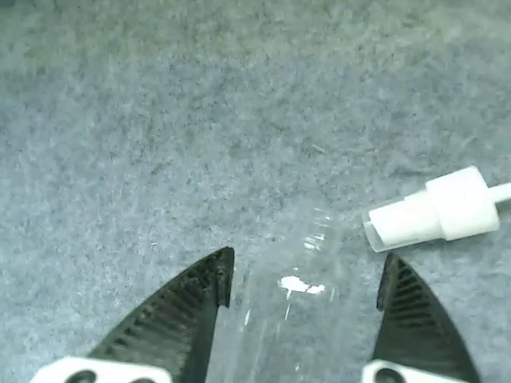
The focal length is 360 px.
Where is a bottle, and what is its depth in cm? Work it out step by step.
Pixel: (288, 338)
Edges: (244, 290), (346, 311)
Span in the image = sqrt((346 - 244)^2 + (311 - 290)^2) = 104 px
Real span ≈ 4.5 cm
Distance = focal length * real span / span in the image = 360 * 4.5 / 104 = 15.6 cm
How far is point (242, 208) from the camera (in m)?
0.16
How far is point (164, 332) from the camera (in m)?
0.08
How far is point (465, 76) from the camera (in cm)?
13.1
